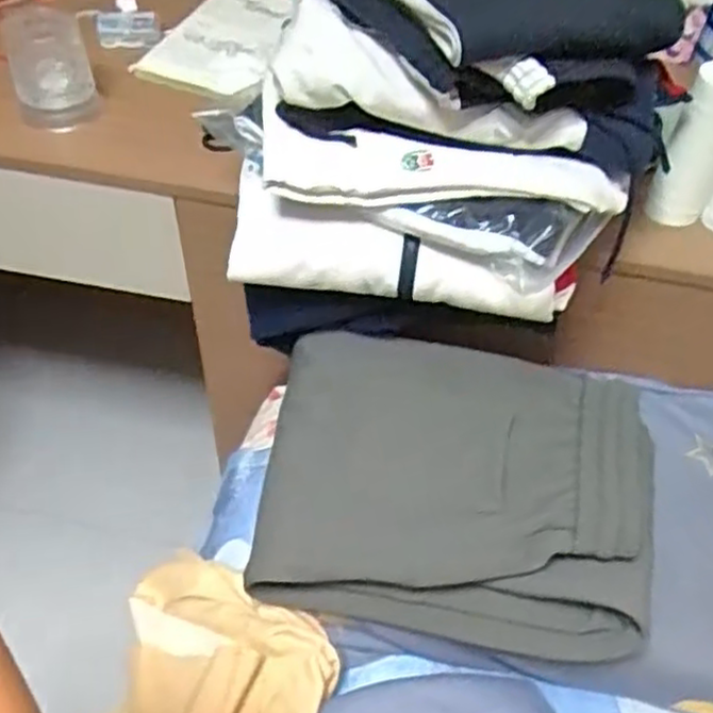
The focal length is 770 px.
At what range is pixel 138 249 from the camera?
0.90 m

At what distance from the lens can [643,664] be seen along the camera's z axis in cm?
72.8

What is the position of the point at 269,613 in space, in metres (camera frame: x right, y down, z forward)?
(-0.081, 0.241, 0.727)

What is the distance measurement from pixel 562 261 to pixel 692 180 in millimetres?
222

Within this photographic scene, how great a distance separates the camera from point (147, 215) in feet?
2.79

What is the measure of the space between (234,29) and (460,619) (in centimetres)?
78.7

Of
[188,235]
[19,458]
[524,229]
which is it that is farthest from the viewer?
[19,458]

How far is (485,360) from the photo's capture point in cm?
79.0

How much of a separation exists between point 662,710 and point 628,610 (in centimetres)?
13.1

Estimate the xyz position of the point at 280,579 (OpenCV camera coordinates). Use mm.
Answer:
(-67, 197, 684)

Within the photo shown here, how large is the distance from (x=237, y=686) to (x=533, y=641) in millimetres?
264

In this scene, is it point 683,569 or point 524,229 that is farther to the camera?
point 683,569

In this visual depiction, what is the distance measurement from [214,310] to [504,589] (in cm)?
47.2

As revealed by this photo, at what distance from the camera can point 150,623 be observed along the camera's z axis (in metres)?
0.78

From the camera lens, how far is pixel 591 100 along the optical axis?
650 mm

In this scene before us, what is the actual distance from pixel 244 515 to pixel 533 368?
35.1 centimetres

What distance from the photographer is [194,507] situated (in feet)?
5.02

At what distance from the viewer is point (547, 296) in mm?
689

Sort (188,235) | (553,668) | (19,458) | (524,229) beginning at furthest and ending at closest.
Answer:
(19,458) > (188,235) > (553,668) > (524,229)

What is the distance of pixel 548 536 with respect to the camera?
682 millimetres

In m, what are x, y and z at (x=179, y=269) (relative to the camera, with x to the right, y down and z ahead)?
(-0.209, -0.103, 0.910)

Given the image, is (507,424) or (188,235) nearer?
(507,424)

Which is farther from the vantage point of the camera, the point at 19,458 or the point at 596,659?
the point at 19,458
